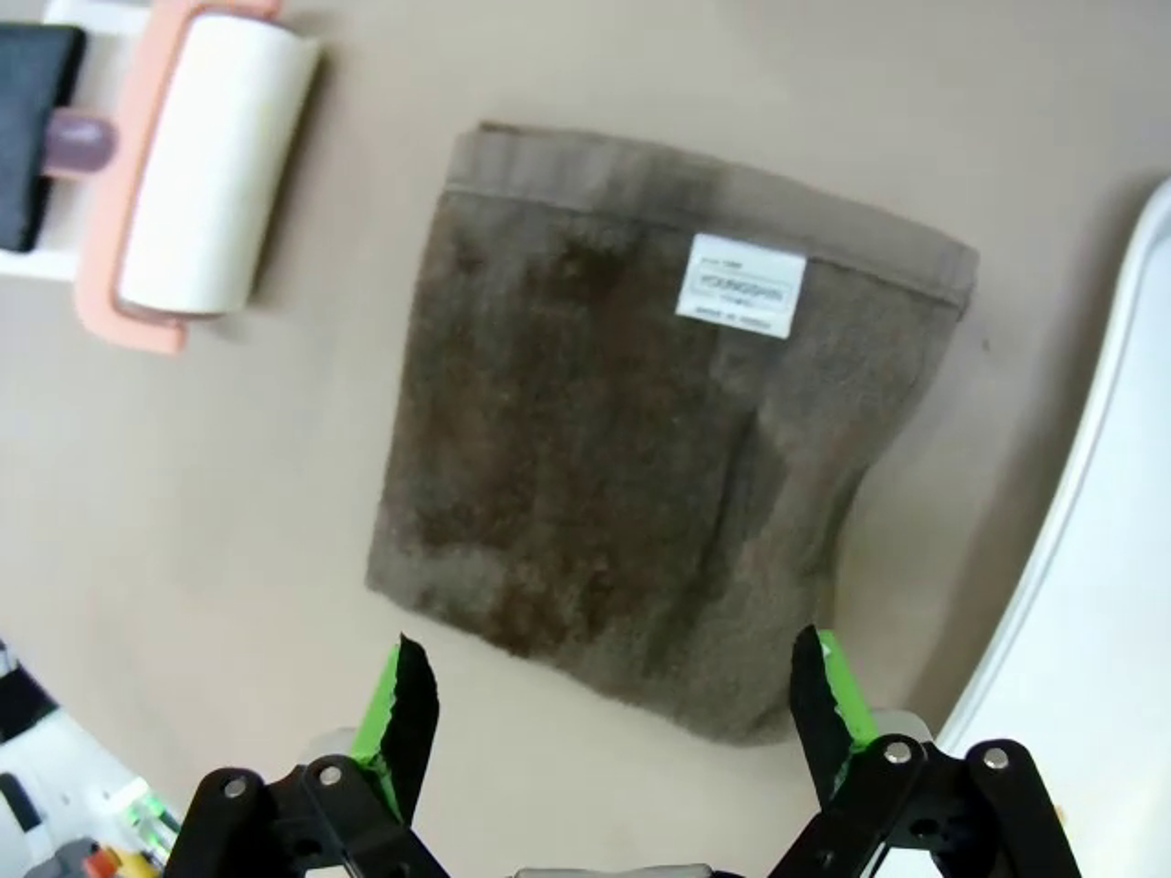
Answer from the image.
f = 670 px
Is there a white label in view?
Yep.
